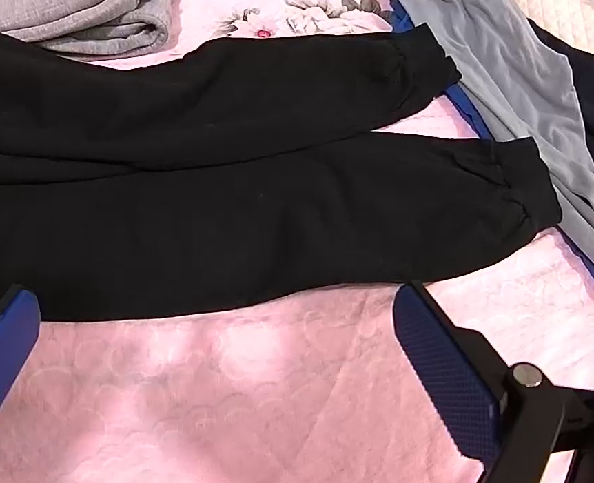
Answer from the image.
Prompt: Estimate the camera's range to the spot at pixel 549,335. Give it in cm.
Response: 27.5

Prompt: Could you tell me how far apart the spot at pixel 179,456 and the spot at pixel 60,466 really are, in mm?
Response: 68

